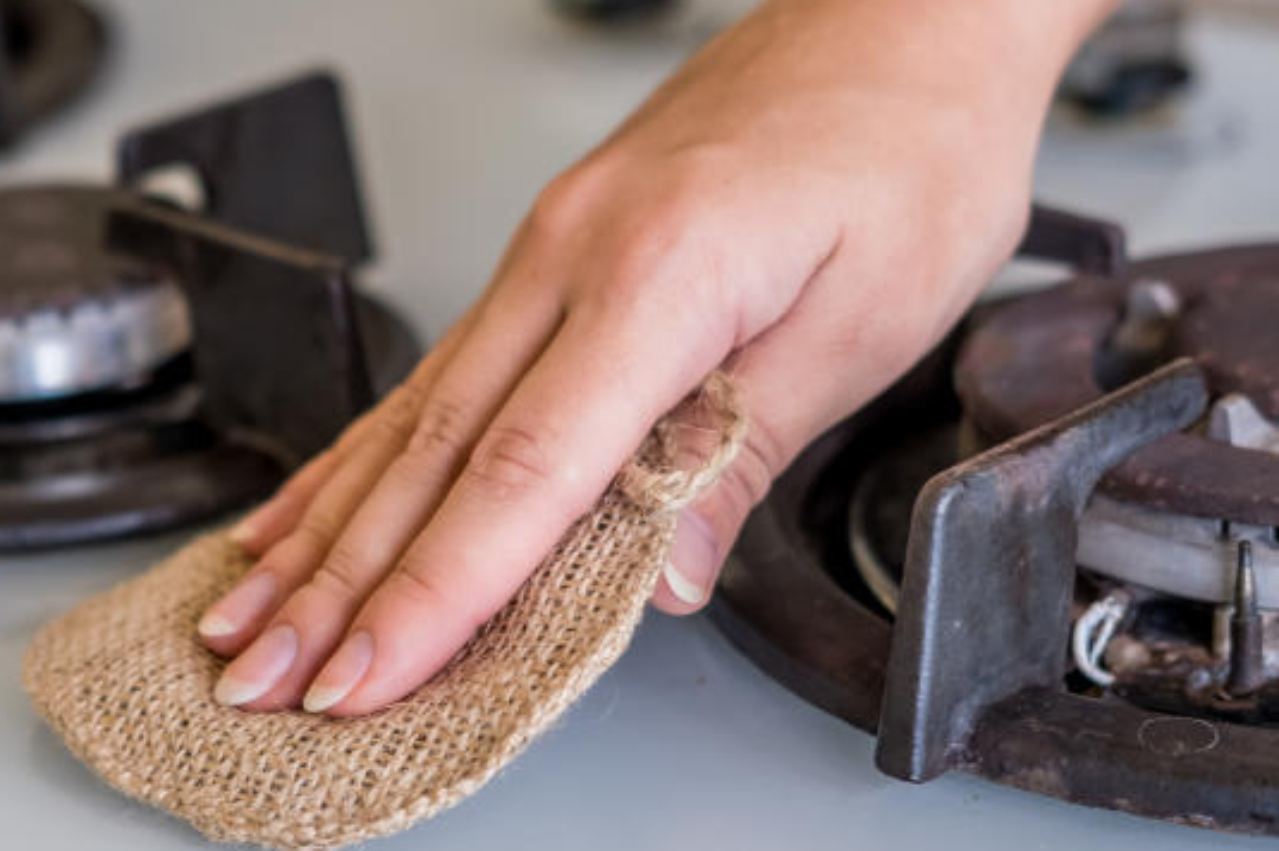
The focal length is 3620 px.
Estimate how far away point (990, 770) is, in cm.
52.5
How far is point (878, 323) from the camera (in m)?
0.593
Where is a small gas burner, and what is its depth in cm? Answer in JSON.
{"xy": [8, 340], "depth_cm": 63.9}
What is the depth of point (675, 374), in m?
0.566
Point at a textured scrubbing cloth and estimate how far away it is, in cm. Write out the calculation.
Pixel: (398, 749)
Edges: (89, 763), (735, 448)
Size in the image = sqrt((735 - 89)**2 + (763 - 448)**2) = 719 px
Physical size ~ 10.7 cm
Distance = focal length * physical size / size in the image = 3620 * 10.7 / 719 = 53.9 cm
